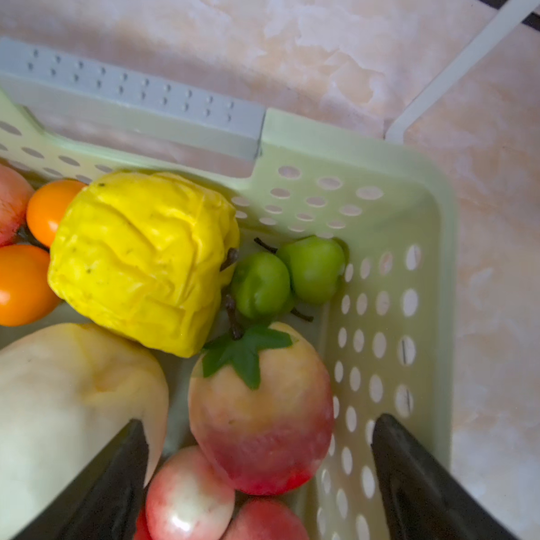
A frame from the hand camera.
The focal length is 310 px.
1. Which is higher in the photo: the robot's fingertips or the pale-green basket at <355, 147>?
The pale-green basket at <355, 147>.
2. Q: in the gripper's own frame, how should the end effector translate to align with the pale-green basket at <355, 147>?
3.2 cm right, 7.4 cm up.
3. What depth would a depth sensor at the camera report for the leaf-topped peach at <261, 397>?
11.0 cm.
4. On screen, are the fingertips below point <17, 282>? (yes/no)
Yes.
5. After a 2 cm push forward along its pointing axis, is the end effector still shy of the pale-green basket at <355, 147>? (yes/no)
Yes.
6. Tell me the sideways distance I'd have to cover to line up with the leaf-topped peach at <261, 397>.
0.2 cm right.
